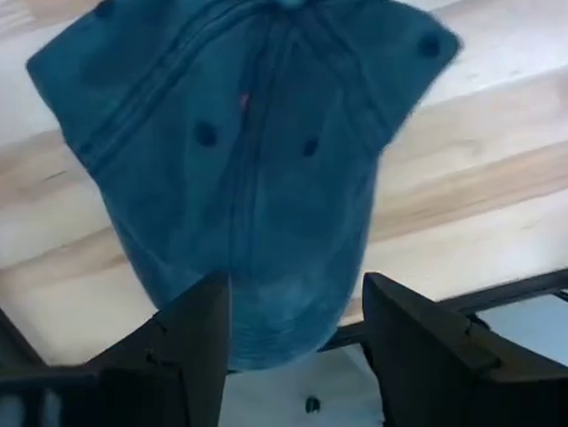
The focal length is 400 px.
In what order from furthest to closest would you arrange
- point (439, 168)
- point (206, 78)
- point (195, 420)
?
point (439, 168), point (206, 78), point (195, 420)

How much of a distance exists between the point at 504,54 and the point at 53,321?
1.177 ft

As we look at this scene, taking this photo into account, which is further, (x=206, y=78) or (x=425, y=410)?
(x=206, y=78)

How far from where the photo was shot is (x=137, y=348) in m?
0.064

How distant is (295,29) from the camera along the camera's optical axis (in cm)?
17.1

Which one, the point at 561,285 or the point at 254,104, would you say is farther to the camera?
the point at 561,285

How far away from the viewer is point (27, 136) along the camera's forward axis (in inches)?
8.99

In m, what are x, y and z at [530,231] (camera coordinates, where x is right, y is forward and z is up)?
(0.176, 0.292, -0.013)

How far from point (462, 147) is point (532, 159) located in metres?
0.050

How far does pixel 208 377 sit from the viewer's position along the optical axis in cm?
7.7

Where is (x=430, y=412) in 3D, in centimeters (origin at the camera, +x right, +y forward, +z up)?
(2.7, 7.4, -3.7)

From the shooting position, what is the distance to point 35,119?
22.4 cm

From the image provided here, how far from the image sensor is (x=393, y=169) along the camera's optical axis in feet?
0.849

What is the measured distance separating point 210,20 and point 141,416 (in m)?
0.157

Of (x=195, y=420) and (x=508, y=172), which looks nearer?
(x=195, y=420)

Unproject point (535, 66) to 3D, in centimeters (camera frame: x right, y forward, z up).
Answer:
(14.3, 23.2, 8.4)

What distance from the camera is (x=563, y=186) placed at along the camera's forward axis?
275mm

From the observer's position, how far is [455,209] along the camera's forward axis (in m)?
0.277

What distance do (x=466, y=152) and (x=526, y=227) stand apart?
83 mm

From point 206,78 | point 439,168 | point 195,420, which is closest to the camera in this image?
point 195,420

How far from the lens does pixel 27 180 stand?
242 mm

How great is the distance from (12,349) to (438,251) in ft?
1.097

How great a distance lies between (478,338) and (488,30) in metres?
0.208
